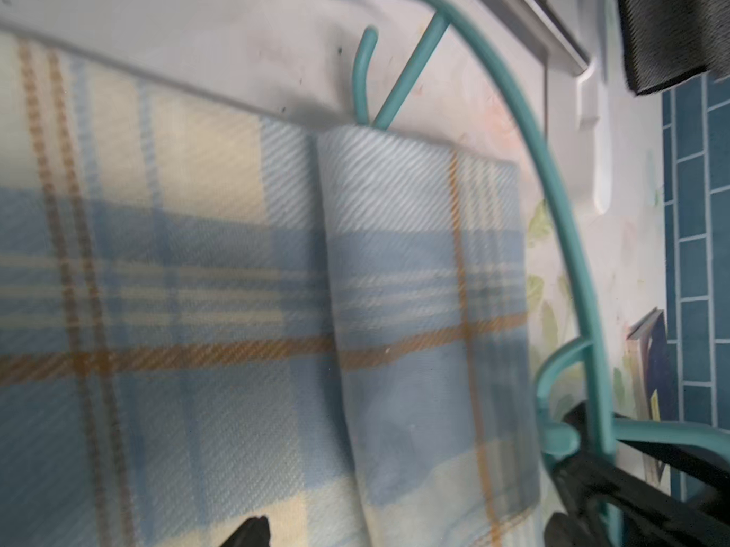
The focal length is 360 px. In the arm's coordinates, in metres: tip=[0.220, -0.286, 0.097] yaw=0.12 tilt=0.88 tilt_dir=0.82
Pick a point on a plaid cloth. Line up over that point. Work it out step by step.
Plaid cloth: at (217, 301)
Spot straight below the gripper: (298, 462)
Gap right in the image ≈ -0.030 m
Gap up in the image ≈ 0.058 m
Image right, in the arm's axes = (cos(yaw), sin(yaw)) = (cos(0.12), sin(0.12)) = (0.993, 0.120)
Image up, in the arm's axes = (-sin(yaw), cos(yaw)) = (-0.120, 0.993)
Move = gap right * image right + gap up * image up = -0.030 * (0.993, 0.120) + 0.058 * (-0.120, 0.993) = (-0.037, 0.054) m
New position = tip + move = (0.220, -0.286) + (-0.037, 0.054) = (0.183, -0.232) m
Length of the move = sqrt((-0.037)^2 + 0.054^2) = 0.065 m
Lined up already (within 0.02 m)? 0.065 >= 0.02, so no
